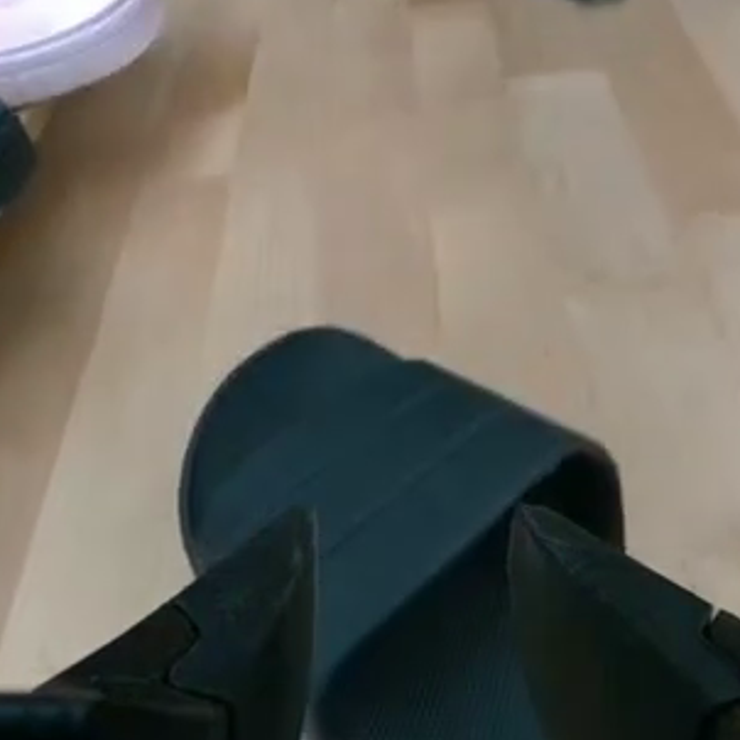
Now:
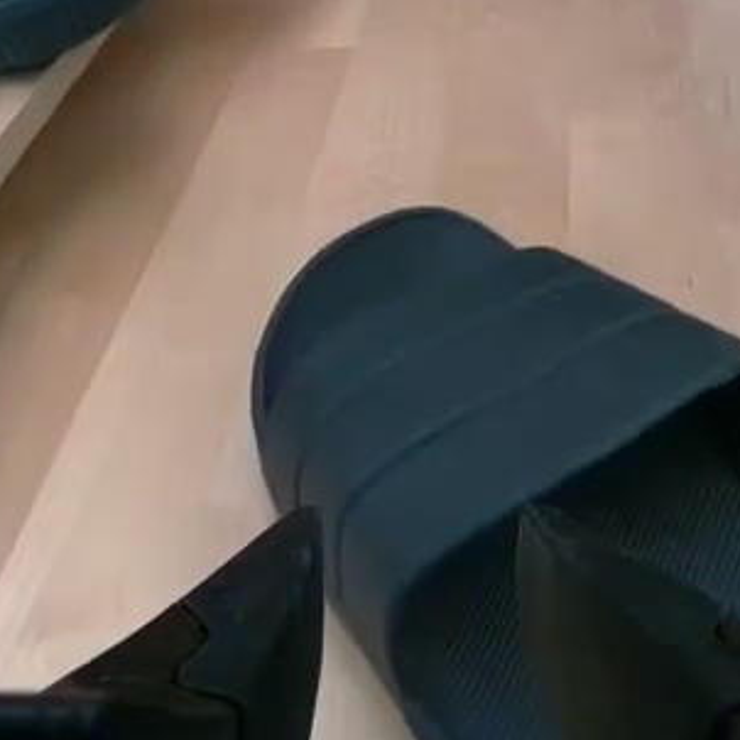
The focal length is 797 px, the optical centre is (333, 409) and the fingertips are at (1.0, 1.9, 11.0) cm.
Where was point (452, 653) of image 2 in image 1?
[381, 720]
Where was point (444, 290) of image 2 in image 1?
[337, 407]
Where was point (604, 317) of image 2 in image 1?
[464, 419]
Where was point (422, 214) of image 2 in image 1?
[310, 333]
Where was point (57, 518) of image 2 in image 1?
[21, 660]
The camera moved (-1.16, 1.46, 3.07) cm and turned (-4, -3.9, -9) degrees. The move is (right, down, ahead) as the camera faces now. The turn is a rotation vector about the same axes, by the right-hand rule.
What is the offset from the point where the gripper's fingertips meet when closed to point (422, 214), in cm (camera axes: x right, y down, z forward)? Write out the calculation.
Same point in image 1: (310, 333)
Lens distortion: small
With the camera's turn undone = (310, 333) rotated by (4, 3.9, 9) degrees = (381, 278)
Disparity in y = 278 - 214 = 64 px
Pixels from centre = 278 - 409 = -131 px
Depth = (focal length * move down - pixels from centre * move ahead) / disparity = (797 * 1.46 - (-131) * 3.07) / 64 = (1163.62 - (-402.17)) / 64 = 1565.79 / 64 = 24.5 cm
Right of the camera = (x - centre x) * depth / focal length = (422 - 333) * 24.5 / 797 = 2.7 cm
Down from the camera = (y - centre y) * depth / focal length = (214 - 409) * 24.5 / 797 = -6.0 cm
From the fingertips = (right, down, depth) - fingertips = (2.7, -6.0, 24.5) - (1.0, 1.9, 11.0) = (1.7, -7.9, 13.5) cm
If I closed now, would that point be between the fingertips? no
